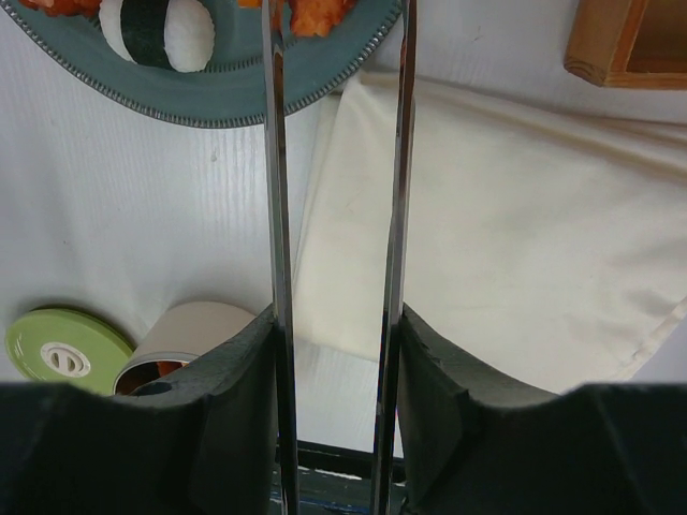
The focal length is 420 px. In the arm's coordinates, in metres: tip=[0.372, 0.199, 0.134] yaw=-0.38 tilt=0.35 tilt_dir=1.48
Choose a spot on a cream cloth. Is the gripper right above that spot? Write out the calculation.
Cream cloth: pixel (547, 231)
Going straight down, the gripper lands at: (358, 193)
Gap right in the picture ≈ 0.107 m
Gap up in the picture ≈ -0.017 m
Picture right, in the arm's axes = (cos(yaw), sin(yaw)) = (cos(-0.38), sin(-0.38)) = (0.929, -0.371)
Picture up, in the arm's axes = (-sin(yaw), cos(yaw)) = (0.371, 0.929)
Move = gap right · picture right + gap up · picture up = 0.107 · (0.929, -0.371) + (-0.017) · (0.371, 0.929) = (0.093, -0.055) m
New position = tip + move = (0.372, 0.199) + (0.093, -0.055) = (0.465, 0.144) m
Length of the move = √(0.093² + (-0.055)²) = 0.108 m
Lined up (within 0.02 m)? 0.108 ≥ 0.02, so no
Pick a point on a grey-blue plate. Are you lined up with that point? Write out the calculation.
Grey-blue plate: pixel (220, 97)
Going straight down, the gripper lands at: (358, 193)
Gap right in the picture ≈ -0.072 m
Gap up in the picture ≈ 0.051 m
Picture right, in the arm's axes = (cos(yaw), sin(yaw)) = (cos(-0.38), sin(-0.38)) = (0.929, -0.371)
Picture up, in the arm's axes = (-sin(yaw), cos(yaw)) = (0.371, 0.929)
Move = gap right · picture right + gap up · picture up = -0.072 · (0.929, -0.371) + 0.051 · (0.371, 0.929) = (-0.048, 0.074) m
New position = tip + move = (0.372, 0.199) + (-0.048, 0.074) = (0.324, 0.273) m
Length of the move = √((-0.048)² + 0.074²) = 0.088 m
Lined up (within 0.02 m)? 0.088 ≥ 0.02, so no
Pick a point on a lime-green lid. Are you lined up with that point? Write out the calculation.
Lime-green lid: pixel (68, 346)
Going straight down, the gripper lands at: (358, 193)
Gap right in the picture ≈ -0.242 m
Gap up in the picture ≈ -0.152 m
Picture right, in the arm's axes = (cos(yaw), sin(yaw)) = (cos(-0.38), sin(-0.38)) = (0.929, -0.371)
Picture up, in the arm's axes = (-sin(yaw), cos(yaw)) = (0.371, 0.929)
Move = gap right · picture right + gap up · picture up = -0.242 · (0.929, -0.371) + (-0.152) · (0.371, 0.929) = (-0.281, -0.051) m
New position = tip + move = (0.372, 0.199) + (-0.281, -0.051) = (0.091, 0.148) m
Length of the move = √((-0.281)² + (-0.051)²) = 0.286 m
Lined up (within 0.02 m)? 0.286 ≥ 0.02, so no
